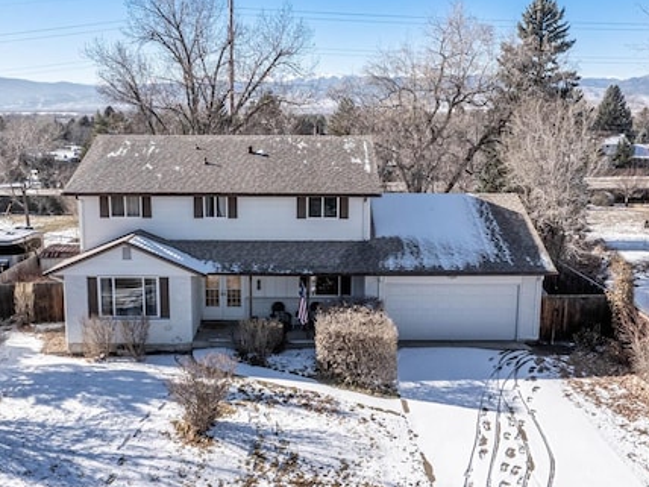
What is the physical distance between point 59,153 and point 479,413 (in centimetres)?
6487

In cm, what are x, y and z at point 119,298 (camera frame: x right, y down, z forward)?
(-615, 163, 1743)

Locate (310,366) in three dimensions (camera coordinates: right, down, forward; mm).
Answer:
(-424, 3422, 16713)

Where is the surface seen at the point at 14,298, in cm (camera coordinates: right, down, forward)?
(-1070, 189, 1986)

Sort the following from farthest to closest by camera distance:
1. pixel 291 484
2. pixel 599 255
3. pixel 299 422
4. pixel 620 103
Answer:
pixel 620 103
pixel 599 255
pixel 299 422
pixel 291 484

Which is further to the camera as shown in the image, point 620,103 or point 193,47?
point 620,103

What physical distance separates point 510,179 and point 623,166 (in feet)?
122

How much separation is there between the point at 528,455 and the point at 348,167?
10936 mm

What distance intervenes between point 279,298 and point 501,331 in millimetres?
7188

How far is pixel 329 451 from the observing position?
40.0ft

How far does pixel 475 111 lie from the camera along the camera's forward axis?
33.3 meters

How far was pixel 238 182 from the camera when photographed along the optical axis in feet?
64.3

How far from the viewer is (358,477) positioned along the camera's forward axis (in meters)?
11.4

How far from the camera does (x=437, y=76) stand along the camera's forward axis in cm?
3160

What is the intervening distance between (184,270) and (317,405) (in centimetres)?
589

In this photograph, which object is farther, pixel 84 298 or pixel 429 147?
pixel 429 147

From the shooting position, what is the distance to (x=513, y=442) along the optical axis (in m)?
13.1

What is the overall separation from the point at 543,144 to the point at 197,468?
21.2m

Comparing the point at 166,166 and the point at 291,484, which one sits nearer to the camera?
the point at 291,484

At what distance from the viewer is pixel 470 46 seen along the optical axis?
3109cm

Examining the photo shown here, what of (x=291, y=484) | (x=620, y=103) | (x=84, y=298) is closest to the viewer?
(x=291, y=484)

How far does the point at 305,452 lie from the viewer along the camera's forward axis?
1210cm

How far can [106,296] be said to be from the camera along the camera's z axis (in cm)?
1739
